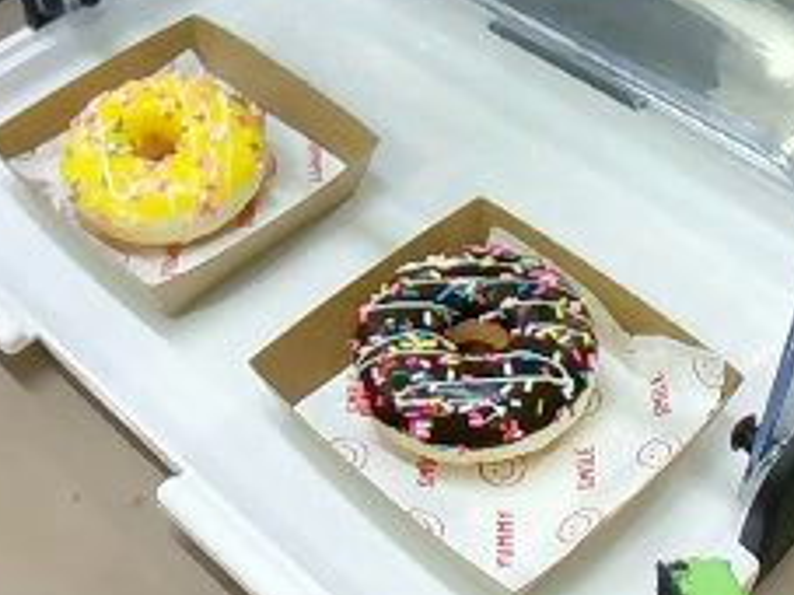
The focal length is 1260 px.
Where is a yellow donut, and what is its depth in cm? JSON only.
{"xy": [162, 162], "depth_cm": 55.5}
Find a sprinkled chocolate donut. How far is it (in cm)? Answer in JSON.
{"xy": [473, 348], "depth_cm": 48.0}
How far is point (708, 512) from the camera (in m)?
0.445
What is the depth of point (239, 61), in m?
0.620
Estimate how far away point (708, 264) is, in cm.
54.3
